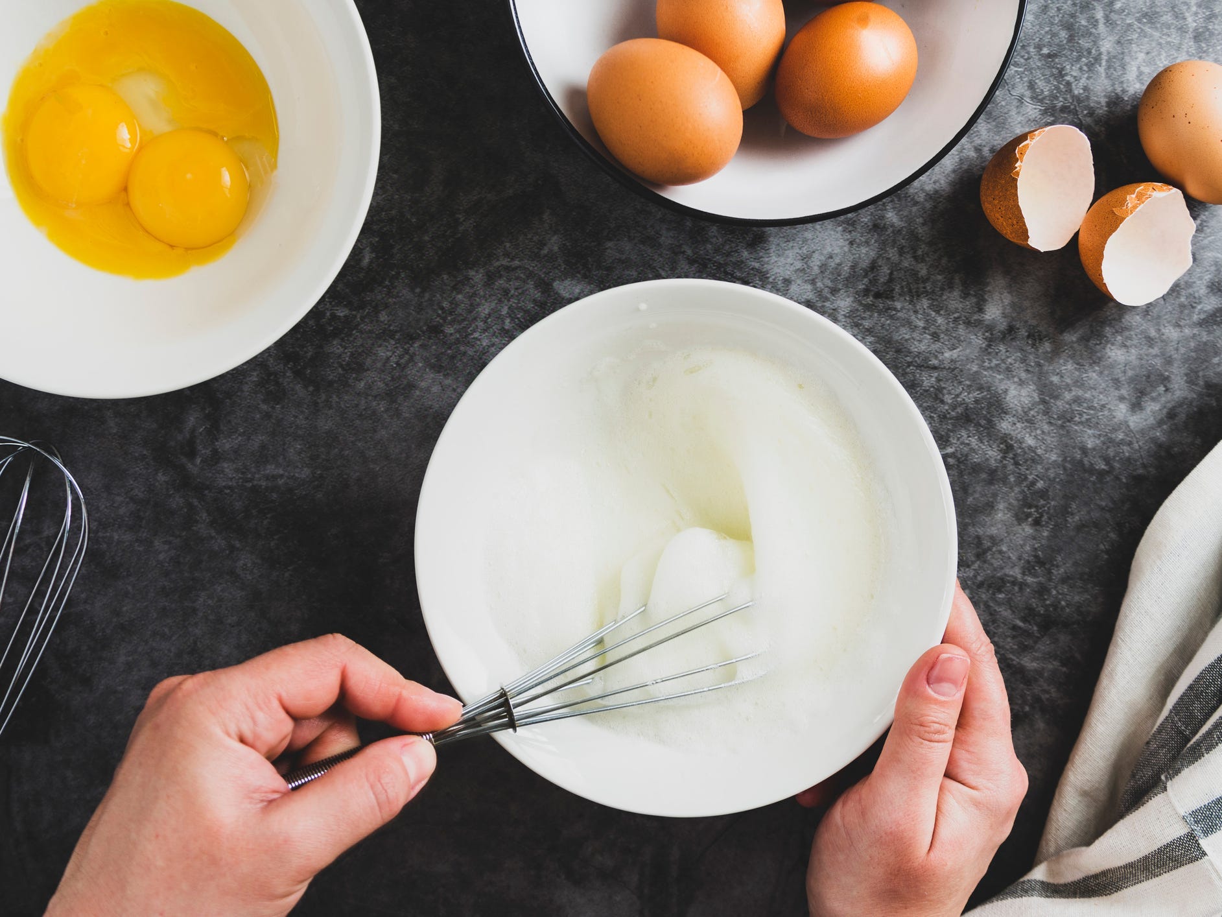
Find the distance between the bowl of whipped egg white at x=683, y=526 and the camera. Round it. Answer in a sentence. The distance from the camera to the bowl of whipped egg white at x=683, y=526 comes out to 0.38 m.
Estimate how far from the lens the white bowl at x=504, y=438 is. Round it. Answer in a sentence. From where the picture was taken, the white bowl at x=504, y=438 is about 0.36 m away.
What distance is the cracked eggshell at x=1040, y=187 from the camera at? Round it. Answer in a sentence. The distance between the lens and the cracked eggshell at x=1040, y=187 is 0.38 m.
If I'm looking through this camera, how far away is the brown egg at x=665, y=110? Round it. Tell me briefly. The depth of the brown egg at x=665, y=110 is 0.33 m.
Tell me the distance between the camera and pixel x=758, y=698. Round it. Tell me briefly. Pixel x=758, y=698 is at a depth of 0.35 m.
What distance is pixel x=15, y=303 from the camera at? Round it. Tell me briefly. The image puts pixel x=15, y=303 at a depth of 0.34 m.
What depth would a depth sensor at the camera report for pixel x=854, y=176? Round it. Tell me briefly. Pixel x=854, y=176 sits 0.36 m from the camera.
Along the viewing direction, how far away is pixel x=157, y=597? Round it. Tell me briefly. From the lens, pixel x=157, y=597 is about 0.40 m away.
